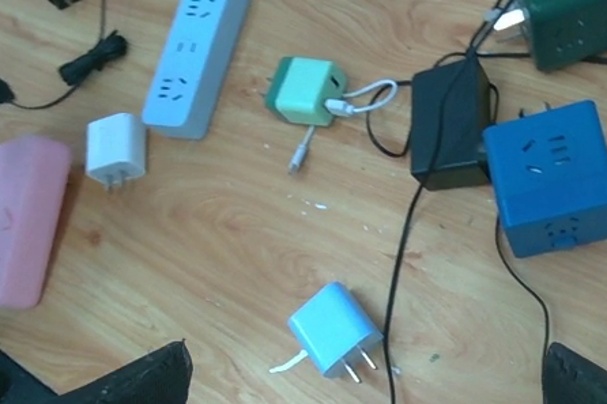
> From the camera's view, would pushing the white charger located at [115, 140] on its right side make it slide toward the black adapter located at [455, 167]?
no
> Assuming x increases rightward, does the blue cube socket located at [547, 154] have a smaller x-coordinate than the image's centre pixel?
no
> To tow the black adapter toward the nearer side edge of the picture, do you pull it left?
no
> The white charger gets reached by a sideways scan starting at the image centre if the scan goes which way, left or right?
left
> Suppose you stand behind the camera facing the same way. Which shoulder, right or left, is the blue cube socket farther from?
left
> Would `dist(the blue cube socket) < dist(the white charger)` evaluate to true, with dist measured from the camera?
yes
